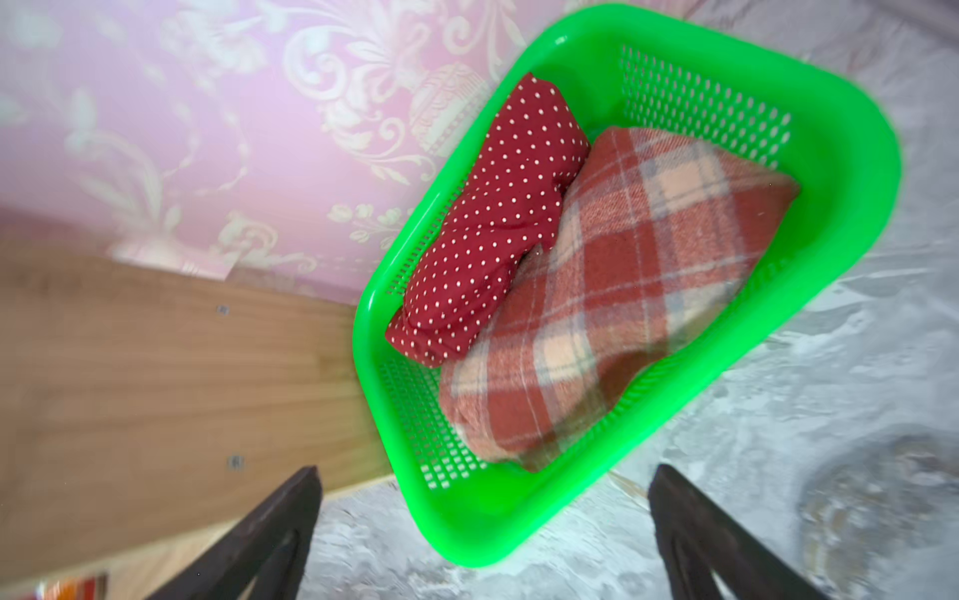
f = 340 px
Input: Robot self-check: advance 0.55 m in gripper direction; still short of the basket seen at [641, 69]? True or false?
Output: false
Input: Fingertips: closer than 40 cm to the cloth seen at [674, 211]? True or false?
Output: true
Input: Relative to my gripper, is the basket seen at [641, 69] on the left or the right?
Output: right
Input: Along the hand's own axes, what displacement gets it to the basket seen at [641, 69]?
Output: 0.121 m right, 0.117 m up, 0.241 m forward
